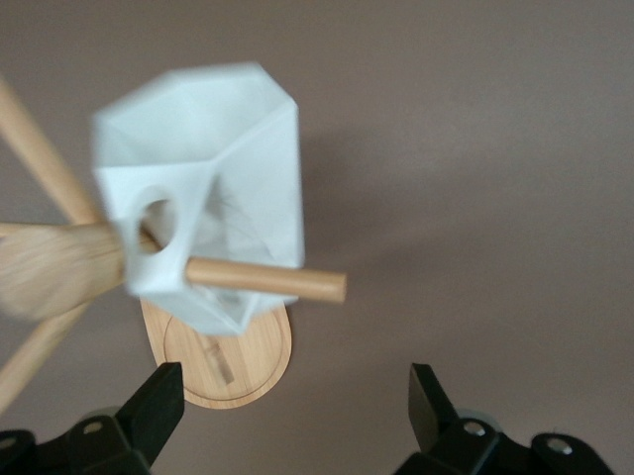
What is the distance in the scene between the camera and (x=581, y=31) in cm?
43.7

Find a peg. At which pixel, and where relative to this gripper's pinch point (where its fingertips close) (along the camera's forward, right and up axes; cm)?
(263,277), offset (-3.5, -0.9, 5.0)

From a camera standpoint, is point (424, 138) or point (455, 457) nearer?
point (455, 457)

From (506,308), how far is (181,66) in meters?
0.439

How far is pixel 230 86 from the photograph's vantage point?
17.2 cm

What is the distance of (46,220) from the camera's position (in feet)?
1.176

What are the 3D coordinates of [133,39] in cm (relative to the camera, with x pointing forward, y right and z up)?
(35.9, -17.6, 19.1)

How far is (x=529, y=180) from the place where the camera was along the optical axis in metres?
0.442

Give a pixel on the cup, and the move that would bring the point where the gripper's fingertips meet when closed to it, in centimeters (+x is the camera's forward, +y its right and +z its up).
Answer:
[214,158], offset (-1.3, -3.1, 9.5)

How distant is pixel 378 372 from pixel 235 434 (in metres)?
0.169

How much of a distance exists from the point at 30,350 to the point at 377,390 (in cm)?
35.5

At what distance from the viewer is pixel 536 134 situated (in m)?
0.439

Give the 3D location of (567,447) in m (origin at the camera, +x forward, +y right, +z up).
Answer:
(0.094, 0.061, -0.051)

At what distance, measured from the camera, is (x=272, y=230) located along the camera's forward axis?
0.159 metres

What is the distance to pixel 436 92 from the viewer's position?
16.31 inches

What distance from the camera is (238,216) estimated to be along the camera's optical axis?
0.151 meters

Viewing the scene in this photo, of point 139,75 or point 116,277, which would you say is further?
point 139,75

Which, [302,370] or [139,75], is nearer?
[139,75]

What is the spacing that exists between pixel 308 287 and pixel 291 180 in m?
0.056
